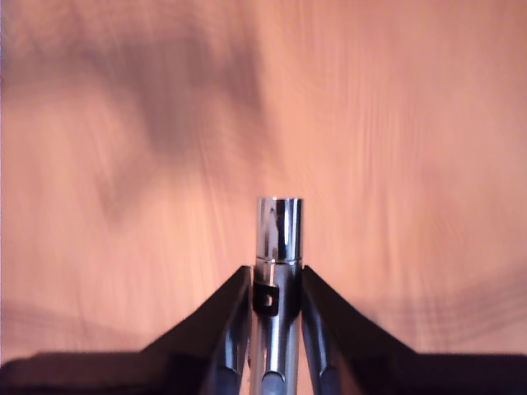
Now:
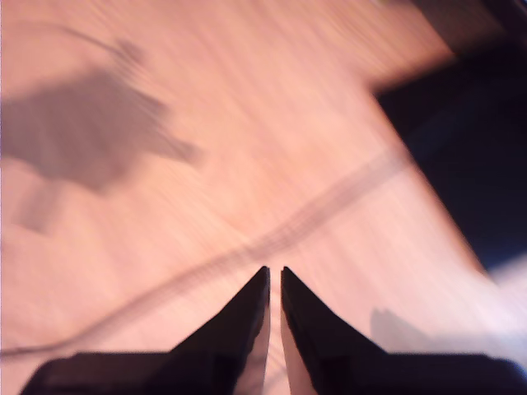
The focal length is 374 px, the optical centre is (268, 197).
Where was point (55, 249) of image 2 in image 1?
[158, 205]
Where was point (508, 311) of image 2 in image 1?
out of view
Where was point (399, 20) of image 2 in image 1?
out of view
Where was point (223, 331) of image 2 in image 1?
on the gripper
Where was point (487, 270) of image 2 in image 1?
out of view
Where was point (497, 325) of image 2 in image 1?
out of view
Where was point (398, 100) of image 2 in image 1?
out of view
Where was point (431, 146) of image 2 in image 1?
out of view
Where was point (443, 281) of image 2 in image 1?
out of view
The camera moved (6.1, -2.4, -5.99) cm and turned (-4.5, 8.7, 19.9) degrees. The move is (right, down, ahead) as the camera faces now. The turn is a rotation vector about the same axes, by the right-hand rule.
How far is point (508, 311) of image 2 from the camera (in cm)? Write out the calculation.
In image 1: out of view, so can't triangulate
Depth by eye ≈ 26.4 cm
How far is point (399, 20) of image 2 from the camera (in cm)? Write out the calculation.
In image 1: out of view, so can't triangulate
Depth by eye ≈ 35.6 cm
